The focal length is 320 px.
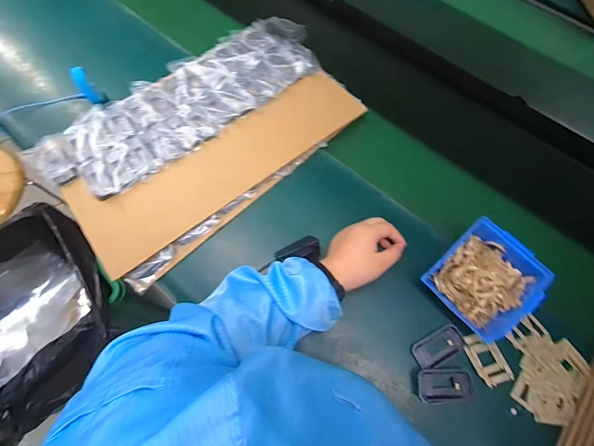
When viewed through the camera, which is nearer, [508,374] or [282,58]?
[508,374]

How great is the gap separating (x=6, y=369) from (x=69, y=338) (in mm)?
323

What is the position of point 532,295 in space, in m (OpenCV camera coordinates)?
(0.323, 0.099, 0.436)

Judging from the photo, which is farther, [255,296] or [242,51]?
[242,51]

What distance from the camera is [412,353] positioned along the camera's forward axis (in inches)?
17.97

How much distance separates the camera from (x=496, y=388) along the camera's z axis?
43.4 centimetres

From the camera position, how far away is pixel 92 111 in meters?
0.571

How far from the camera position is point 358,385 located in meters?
0.341

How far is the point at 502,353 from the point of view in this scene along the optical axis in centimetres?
45.3

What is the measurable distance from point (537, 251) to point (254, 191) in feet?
1.581

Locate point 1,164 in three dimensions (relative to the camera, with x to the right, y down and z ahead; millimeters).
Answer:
(-850, -167, 915)

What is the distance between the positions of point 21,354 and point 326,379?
848 millimetres

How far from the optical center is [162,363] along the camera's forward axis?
26.4cm

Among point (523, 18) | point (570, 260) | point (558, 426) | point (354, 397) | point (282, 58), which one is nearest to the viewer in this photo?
point (354, 397)

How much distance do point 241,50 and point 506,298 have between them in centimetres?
63.3

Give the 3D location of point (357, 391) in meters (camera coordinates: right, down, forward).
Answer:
(0.061, 0.172, 0.325)

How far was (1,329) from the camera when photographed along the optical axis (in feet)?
2.595

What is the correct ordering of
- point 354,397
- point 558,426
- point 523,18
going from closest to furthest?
1. point 354,397
2. point 558,426
3. point 523,18

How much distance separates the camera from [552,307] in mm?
475

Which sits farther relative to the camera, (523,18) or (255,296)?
(523,18)

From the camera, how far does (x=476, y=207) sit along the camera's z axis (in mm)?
564

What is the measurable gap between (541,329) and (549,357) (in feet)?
0.121

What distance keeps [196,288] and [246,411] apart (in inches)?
12.09
